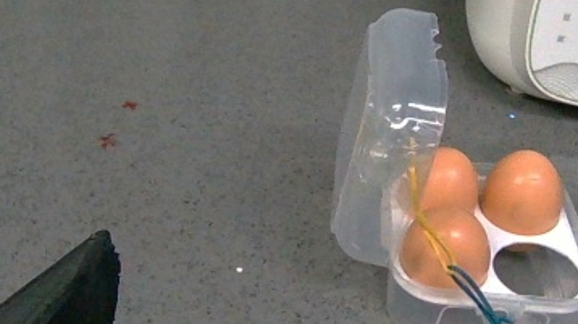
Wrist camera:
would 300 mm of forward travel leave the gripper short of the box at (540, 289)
no

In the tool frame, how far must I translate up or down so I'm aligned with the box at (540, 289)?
161 mm down

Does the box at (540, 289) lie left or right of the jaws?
right

